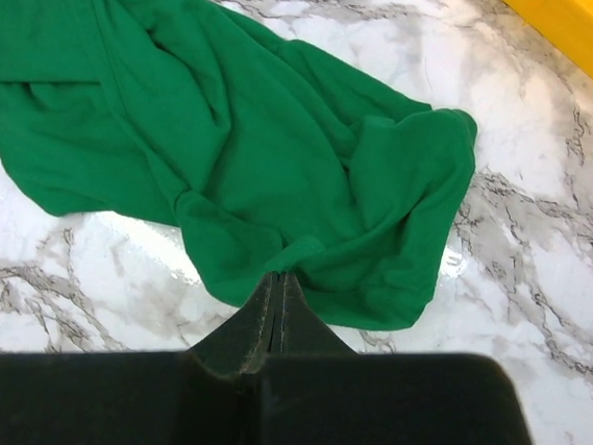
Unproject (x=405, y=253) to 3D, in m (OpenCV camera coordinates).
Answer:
(0.076, 0.022, 0.285)

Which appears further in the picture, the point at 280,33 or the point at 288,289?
the point at 280,33

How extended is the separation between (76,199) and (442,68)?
0.980ft

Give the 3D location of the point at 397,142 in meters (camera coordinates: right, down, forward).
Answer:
(0.068, -0.054, 0.277)

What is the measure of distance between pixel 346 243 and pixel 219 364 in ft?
0.726

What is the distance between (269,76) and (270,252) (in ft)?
0.412

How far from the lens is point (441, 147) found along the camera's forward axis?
0.903 ft

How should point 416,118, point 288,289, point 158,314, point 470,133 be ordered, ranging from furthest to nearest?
point 158,314 → point 470,133 → point 416,118 → point 288,289

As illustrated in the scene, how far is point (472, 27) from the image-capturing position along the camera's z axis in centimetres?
30.5

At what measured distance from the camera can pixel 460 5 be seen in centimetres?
30.6

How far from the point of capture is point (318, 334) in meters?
0.089

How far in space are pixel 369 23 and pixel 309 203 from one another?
145 mm

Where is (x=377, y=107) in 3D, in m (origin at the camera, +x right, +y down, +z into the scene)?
(0.060, -0.084, 0.302)

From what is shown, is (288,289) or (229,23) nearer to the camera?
(288,289)

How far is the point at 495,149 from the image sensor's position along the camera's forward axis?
304 mm

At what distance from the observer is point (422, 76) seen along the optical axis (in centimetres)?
30.8

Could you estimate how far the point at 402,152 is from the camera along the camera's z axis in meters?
0.278

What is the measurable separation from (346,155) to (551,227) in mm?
163

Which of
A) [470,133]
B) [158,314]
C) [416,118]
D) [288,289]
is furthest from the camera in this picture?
[158,314]

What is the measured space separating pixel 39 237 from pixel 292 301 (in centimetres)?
30.3

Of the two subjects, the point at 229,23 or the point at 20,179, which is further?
the point at 20,179

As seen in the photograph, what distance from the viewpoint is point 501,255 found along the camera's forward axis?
0.304m

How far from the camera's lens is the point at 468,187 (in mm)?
285
